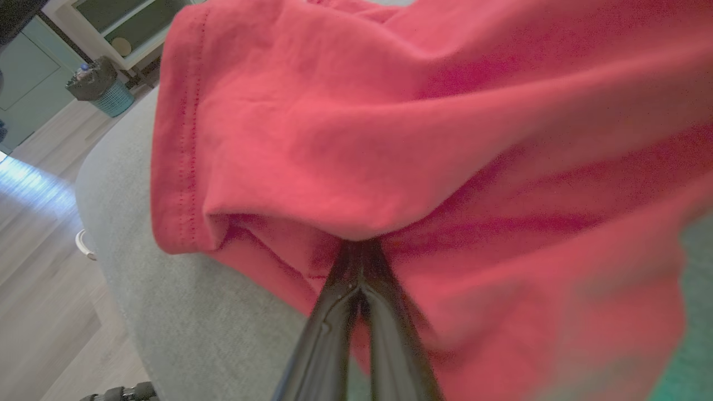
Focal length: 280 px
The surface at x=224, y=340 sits 130 mm from the camera.
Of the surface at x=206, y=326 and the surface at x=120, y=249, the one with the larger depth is the surface at x=120, y=249.
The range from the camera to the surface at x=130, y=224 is 210 mm.
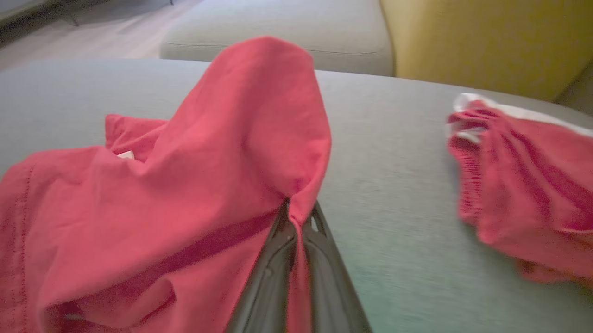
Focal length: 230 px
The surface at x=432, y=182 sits 194 mm from the camera.
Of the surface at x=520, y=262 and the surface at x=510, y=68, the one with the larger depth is the surface at x=510, y=68.
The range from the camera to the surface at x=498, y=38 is 358 mm.
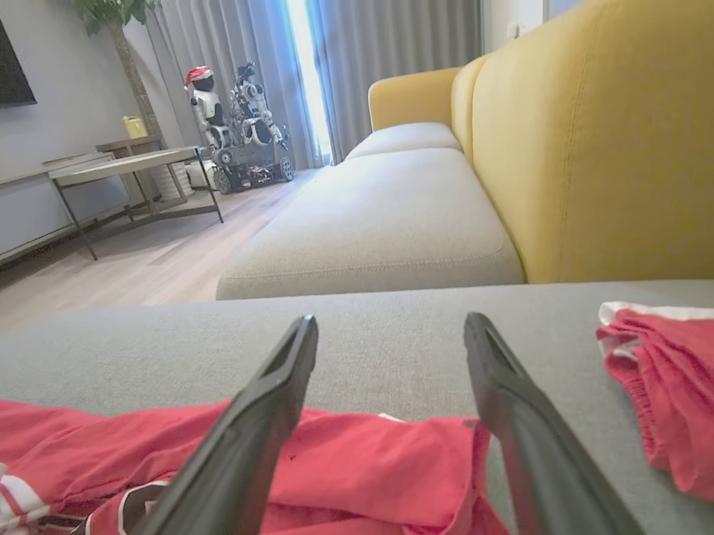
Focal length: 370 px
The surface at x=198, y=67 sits 3620 mm from the camera.
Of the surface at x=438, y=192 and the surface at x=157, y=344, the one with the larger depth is the surface at x=438, y=192.
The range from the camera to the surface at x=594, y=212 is 469 mm.
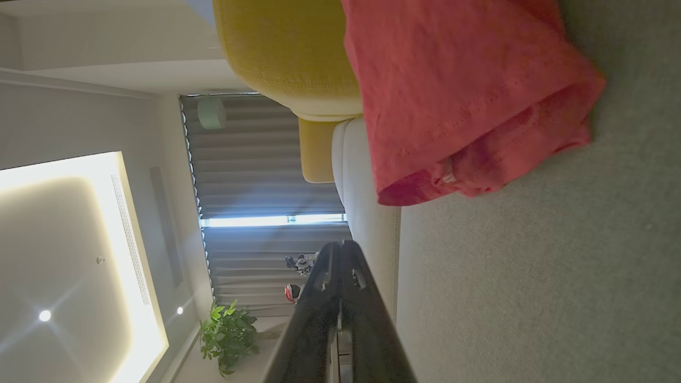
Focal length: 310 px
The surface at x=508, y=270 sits 184 mm from the camera.
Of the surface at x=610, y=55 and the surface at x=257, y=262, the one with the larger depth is the surface at x=257, y=262.
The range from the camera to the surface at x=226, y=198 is 3943 mm.
